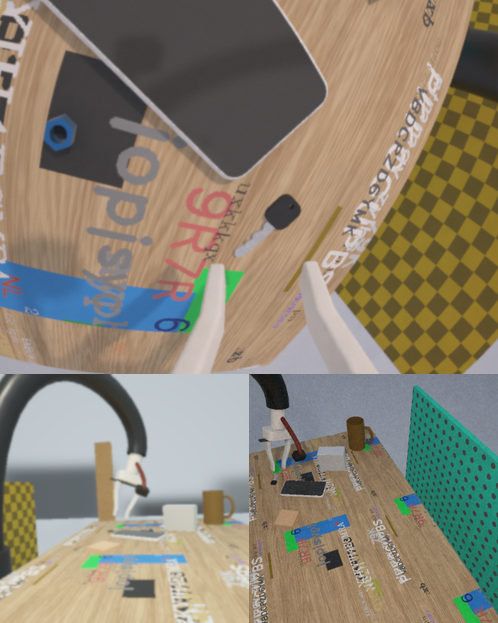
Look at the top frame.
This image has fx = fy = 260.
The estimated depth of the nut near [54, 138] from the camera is 8.7 centimetres.
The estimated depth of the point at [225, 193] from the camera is 13.6 centimetres.
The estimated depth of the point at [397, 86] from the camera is 14.8 centimetres.
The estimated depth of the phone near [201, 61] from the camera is 9.4 centimetres.
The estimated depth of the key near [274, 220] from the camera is 15.4 centimetres.
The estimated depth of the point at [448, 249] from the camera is 34.9 centimetres.
